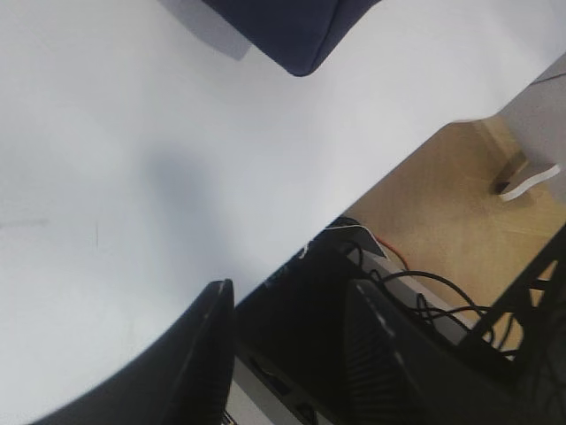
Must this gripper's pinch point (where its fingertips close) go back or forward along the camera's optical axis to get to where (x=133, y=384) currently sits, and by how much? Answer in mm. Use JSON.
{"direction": "back", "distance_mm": 50}

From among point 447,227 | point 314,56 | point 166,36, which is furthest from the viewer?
point 447,227

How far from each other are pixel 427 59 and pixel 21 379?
0.404 m

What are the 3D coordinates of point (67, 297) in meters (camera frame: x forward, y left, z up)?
(0.302, 0.148, -0.069)

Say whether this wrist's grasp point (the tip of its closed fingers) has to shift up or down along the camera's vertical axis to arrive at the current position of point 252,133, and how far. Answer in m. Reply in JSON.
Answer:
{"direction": "up", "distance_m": 0.083}

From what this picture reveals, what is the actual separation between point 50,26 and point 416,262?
116.9 cm

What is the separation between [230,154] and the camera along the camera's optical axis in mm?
338

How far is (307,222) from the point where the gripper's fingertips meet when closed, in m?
0.237

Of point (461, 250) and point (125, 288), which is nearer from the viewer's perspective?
point (125, 288)

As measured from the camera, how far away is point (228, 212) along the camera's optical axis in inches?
13.25

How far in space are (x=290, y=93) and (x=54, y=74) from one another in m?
0.171

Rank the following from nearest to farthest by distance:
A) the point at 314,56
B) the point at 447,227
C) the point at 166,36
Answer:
the point at 314,56, the point at 166,36, the point at 447,227

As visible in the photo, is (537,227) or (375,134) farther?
(537,227)

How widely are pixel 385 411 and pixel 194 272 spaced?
26.0 centimetres

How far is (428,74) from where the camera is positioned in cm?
39.4

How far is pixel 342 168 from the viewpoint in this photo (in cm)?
36.7

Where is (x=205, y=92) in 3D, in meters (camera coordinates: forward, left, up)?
(0.332, 0.059, 0.080)

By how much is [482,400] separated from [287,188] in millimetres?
290

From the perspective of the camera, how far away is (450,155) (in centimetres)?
132.6

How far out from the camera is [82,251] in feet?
1.001

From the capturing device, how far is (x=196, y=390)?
76 millimetres

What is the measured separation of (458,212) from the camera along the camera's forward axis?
1329mm

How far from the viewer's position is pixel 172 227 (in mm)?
324

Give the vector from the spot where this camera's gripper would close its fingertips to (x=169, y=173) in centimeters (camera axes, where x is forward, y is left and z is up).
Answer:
(20.3, 8.7, 5.0)

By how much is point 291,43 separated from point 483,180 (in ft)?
4.169

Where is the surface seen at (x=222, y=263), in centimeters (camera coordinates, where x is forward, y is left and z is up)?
(33.5, 4.7, -5.0)
